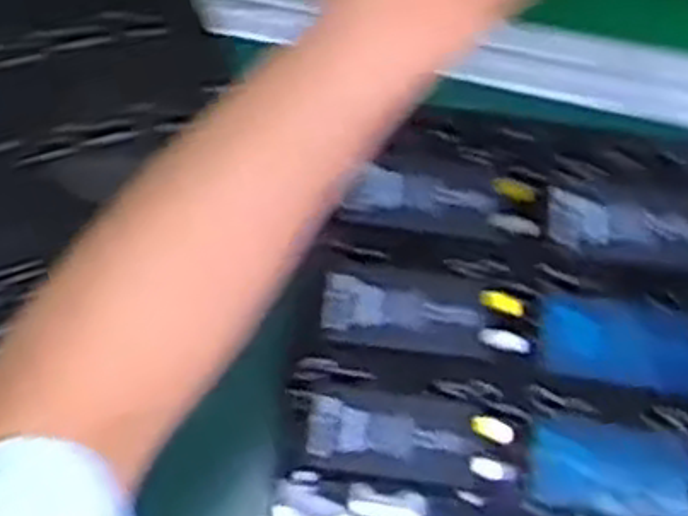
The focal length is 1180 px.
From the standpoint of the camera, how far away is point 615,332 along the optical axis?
582mm

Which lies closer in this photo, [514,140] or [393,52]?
[393,52]

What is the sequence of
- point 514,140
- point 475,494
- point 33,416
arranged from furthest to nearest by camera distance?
1. point 514,140
2. point 475,494
3. point 33,416

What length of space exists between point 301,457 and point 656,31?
340 millimetres

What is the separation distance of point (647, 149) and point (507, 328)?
0.127m

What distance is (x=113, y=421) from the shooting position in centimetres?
40.8

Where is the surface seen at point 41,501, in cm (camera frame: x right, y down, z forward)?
(-9.7, 7.8, 38.3)

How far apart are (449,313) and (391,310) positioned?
29 millimetres

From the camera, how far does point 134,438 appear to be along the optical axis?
0.411 meters

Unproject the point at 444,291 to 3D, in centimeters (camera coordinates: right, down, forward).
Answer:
(5.0, 1.6, 59.0)

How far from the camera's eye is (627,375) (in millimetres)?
576

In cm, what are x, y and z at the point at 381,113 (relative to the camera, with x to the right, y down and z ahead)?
(1.3, -5.1, 41.9)

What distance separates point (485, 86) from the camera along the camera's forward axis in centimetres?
65.0

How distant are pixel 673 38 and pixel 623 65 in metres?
0.049

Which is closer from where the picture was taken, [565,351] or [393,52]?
[393,52]

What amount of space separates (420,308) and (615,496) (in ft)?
0.418

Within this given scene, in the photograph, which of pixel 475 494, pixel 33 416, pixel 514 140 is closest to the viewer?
pixel 33 416

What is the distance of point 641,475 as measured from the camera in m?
0.562

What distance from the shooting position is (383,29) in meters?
0.409

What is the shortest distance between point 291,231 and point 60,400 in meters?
0.099

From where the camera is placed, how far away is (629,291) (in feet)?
1.939

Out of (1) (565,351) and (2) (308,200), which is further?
(1) (565,351)

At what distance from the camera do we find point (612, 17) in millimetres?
713
